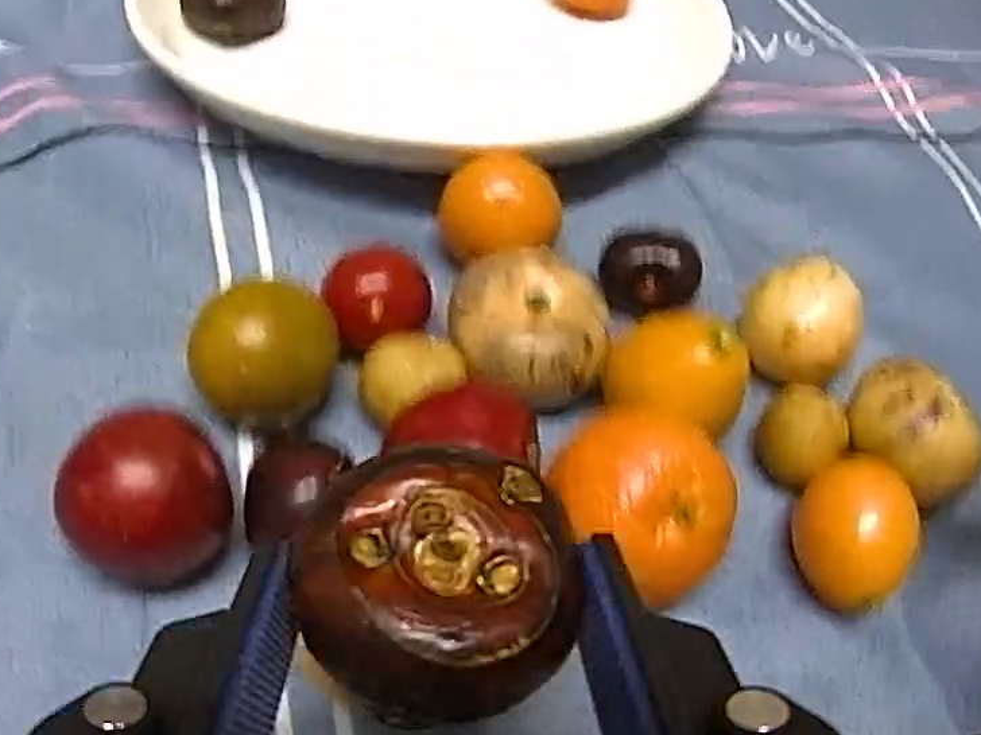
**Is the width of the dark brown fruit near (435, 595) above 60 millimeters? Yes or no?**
no

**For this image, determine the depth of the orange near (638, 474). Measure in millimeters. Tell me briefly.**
It's roughly 170 millimeters from the lens.

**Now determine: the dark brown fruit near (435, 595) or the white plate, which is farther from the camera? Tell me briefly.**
That would be the white plate.

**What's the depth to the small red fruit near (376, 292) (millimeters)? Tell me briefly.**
Approximately 220 millimeters.

